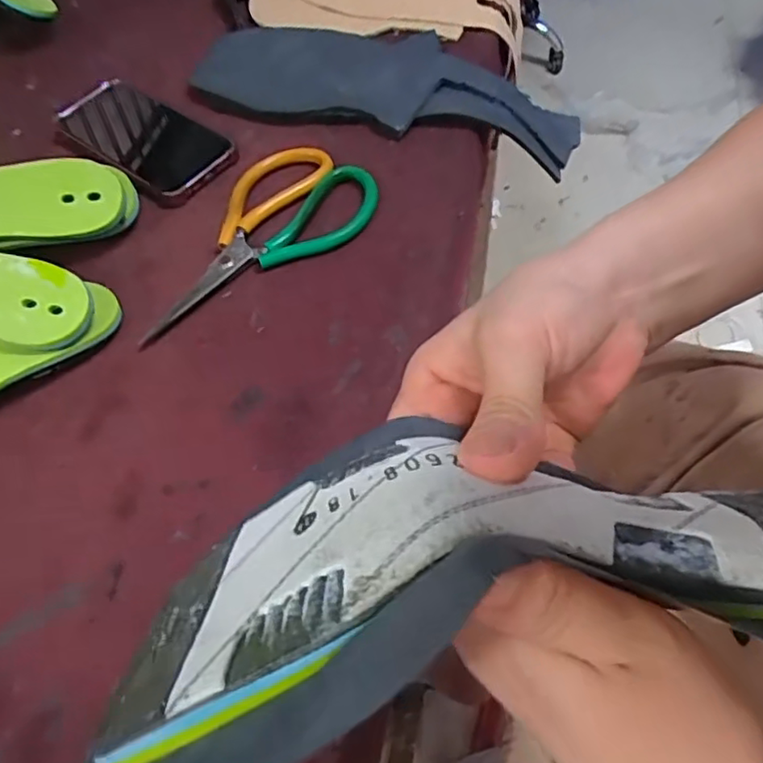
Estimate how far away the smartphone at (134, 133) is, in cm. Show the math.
Edges: (85, 94), (210, 180)
True span parallel to the image plane ≈ 12.2 cm
Span in pixels = √((210 - 85)² + (180 - 94)²) = 152 px
Focal length ≈ 610 px
Depth = focal length · true span / span in pixels = 610 · 12.2 / 152 = 49.0 cm
